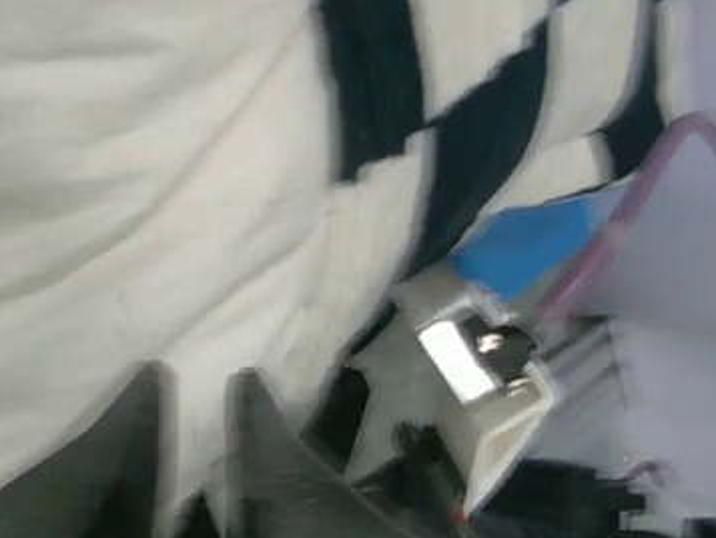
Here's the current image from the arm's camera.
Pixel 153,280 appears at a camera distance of 0.199 metres.
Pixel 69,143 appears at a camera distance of 0.181 metres.
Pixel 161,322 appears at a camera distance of 0.202 metres.
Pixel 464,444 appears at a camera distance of 0.283 metres.
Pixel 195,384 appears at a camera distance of 0.221 metres.
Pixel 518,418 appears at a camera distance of 0.283 metres.
